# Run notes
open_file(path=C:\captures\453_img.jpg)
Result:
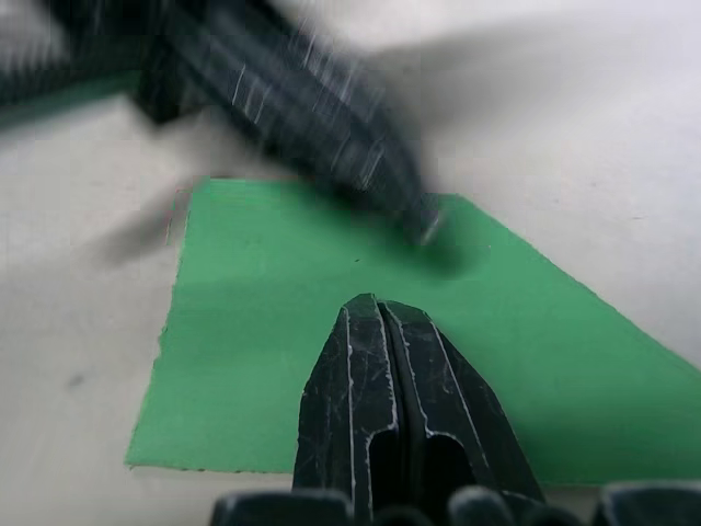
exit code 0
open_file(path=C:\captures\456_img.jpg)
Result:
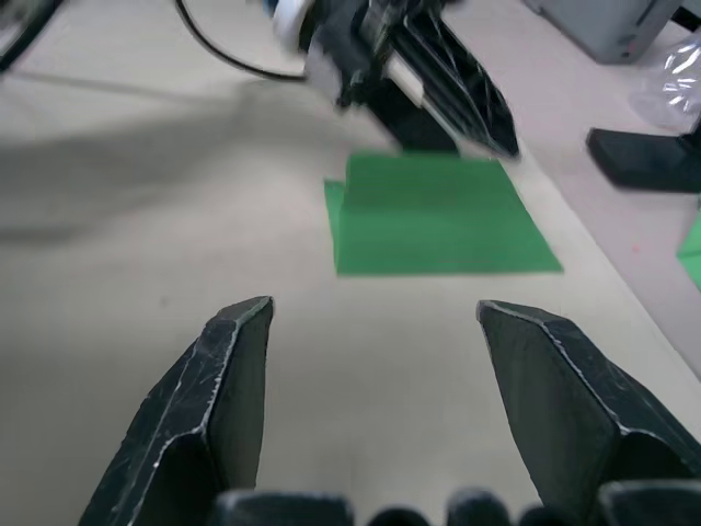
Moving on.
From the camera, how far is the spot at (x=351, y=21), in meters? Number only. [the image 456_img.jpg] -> 0.205
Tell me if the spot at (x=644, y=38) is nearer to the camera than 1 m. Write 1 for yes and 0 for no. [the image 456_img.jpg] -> 1
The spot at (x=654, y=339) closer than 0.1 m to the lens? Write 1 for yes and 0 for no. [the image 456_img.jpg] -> 0
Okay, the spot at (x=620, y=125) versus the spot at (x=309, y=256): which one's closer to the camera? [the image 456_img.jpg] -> spot at (x=309, y=256)
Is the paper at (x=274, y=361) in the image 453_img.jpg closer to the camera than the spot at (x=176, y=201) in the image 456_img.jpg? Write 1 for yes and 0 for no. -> 1
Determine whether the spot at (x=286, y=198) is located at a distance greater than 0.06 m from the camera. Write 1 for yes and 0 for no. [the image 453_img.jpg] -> 1
